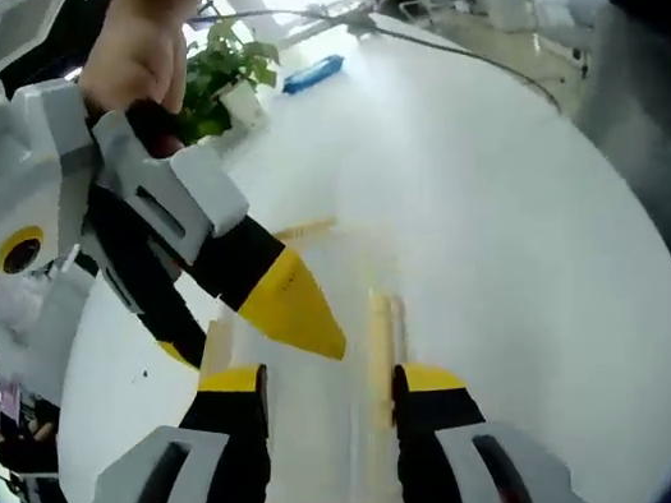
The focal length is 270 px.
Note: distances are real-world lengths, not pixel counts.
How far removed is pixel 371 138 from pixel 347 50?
63.0 centimetres

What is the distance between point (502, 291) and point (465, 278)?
30mm

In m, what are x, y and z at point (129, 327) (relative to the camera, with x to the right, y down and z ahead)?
(-0.349, 0.135, 0.351)

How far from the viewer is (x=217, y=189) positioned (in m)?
0.09

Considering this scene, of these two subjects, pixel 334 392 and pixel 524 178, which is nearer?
pixel 334 392

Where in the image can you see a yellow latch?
(381, 344)

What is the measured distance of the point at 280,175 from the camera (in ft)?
1.23

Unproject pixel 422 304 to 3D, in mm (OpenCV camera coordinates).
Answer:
(62, 38, 185)

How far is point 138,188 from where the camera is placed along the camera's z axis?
76 mm

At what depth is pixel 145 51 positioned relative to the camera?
2.86 inches

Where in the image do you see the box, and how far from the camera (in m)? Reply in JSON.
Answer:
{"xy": [323, 416], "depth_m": 0.166}

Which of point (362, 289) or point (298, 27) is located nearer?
point (362, 289)

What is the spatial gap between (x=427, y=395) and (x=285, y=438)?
142mm

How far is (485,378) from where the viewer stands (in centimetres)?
13.6

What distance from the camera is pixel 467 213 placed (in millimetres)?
207

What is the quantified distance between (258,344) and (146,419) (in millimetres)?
210

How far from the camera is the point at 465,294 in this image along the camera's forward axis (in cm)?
17.3

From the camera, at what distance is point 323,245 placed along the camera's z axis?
0.26 meters

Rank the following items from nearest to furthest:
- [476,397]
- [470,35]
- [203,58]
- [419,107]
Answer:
[476,397] → [419,107] → [203,58] → [470,35]
